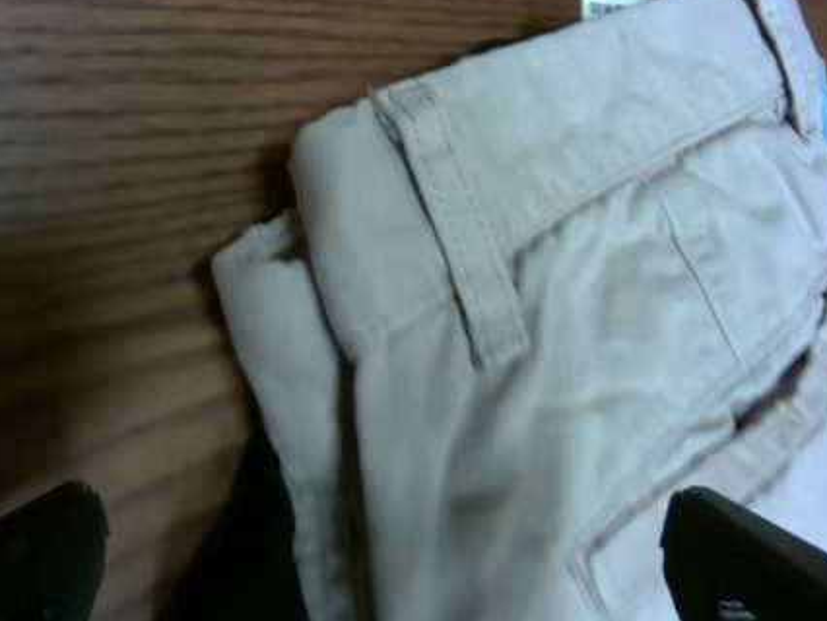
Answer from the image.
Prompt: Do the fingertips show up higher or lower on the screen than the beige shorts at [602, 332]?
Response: Lower

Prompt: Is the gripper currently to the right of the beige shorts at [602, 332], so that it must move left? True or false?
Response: False

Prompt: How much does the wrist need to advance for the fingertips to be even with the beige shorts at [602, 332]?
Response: 0.054m

